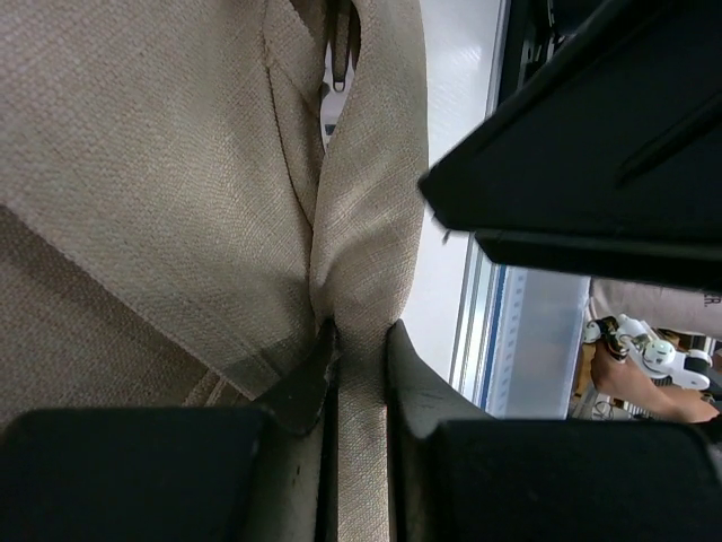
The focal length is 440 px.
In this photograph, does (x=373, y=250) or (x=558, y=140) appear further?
(x=373, y=250)

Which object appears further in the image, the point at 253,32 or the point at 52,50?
the point at 253,32

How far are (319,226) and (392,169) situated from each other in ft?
0.089

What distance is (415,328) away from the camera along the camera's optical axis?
0.221 m

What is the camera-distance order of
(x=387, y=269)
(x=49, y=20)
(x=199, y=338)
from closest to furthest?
(x=49, y=20) < (x=199, y=338) < (x=387, y=269)

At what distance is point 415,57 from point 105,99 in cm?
8.5

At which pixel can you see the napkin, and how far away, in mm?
(169, 203), 96 mm

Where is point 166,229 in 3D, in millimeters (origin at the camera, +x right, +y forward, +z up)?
(-43, 95, 9)

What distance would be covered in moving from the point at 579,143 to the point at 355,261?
0.073m

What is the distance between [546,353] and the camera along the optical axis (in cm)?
50.1

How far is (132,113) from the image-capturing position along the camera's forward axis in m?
0.087

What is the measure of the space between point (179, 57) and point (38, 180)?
0.129 feet

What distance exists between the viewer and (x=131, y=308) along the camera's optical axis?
95mm

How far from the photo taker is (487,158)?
0.085m

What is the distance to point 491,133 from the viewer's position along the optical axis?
3.35 inches

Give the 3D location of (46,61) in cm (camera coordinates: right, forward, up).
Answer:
(-5.5, 7.5, 3.6)

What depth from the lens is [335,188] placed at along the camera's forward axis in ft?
0.425

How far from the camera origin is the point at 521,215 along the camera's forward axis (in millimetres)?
82
